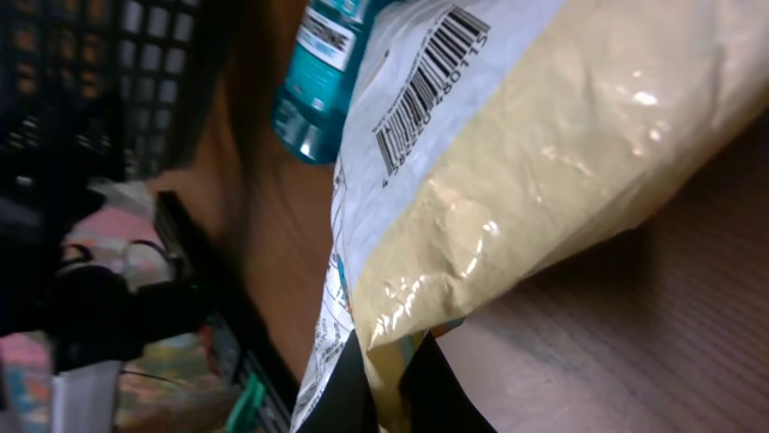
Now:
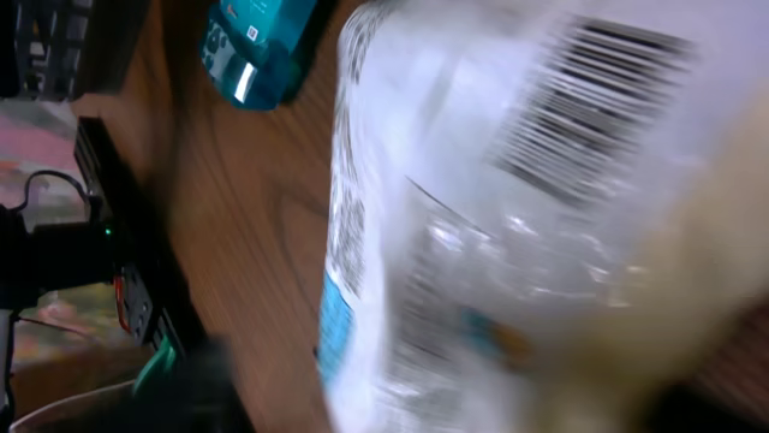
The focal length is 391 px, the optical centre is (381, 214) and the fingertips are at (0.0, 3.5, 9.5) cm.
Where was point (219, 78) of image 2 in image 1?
[292, 143]
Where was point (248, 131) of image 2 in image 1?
[313, 185]
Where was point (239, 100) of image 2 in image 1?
[311, 158]
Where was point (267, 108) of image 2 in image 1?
[329, 161]
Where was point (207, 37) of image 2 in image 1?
[277, 112]
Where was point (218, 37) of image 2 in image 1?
[288, 111]
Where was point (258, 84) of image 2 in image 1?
[323, 143]
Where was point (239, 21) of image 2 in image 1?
[305, 95]
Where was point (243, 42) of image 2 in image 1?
[310, 112]
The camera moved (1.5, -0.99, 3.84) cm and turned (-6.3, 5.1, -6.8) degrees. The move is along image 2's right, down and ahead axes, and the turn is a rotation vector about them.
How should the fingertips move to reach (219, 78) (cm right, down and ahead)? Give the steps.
Match in image 1: (292, 143)
Lens distortion: small
With the camera's turn undone = (292, 143) rotated by (6.3, -5.1, 6.8) degrees = (264, 82)
Parallax in x = 264 − 219 = 45 px
Pixels from centre = 264 − 381 = -117 px
Depth = (focal length × move right − pixels from centre × move ahead) / parallax = (391 × 1.5 − (-117) × 3.84) / 45 = (586.5 − (-449.28)) / 45 = 1035.78 / 45 = 23.0 cm
Right of the camera = (x − centre x) × depth / focal length = (219 − 381) × 23.0 / 391 = -9.5 cm
Down from the camera = (y − centre y) × depth / focal length = (78 − 214) × 23.0 / 391 = -8.0 cm
Offset = (right, down, depth) − fingertips = (-9.5, -8.0, 23.0) − (0.0, 3.5, 9.5) = (-9.5, -11.5, 13.5) cm
Between the fingers? no
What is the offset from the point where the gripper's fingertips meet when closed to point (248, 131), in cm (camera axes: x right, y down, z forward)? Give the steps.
Match in image 1: (313, 185)
Lens distortion: small
With the camera's turn undone = (313, 185) rotated by (6.3, -5.1, 6.8) degrees = (282, 130)
Parallax in x = 282 − 248 = 34 px
Pixels from centre = 282 − 381 = -99 px
Depth = (focal length × move right − pixels from centre × move ahead) / parallax = (391 × 1.5 − (-99) × 3.84) / 34 = (586.5 − (-380.16)) / 34 = 966.66 / 34 = 28.4 cm
Right of the camera = (x − centre x) × depth / focal length = (248 − 381) × 28.4 / 391 = -9.7 cm
Down from the camera = (y − centre y) × depth / focal length = (131 − 214) × 28.4 / 391 = -6.0 cm
Offset = (right, down, depth) − fingertips = (-9.7, -6.0, 28.4) − (0.0, 3.5, 9.5) = (-9.7, -9.5, 18.9) cm
Between the fingers? no
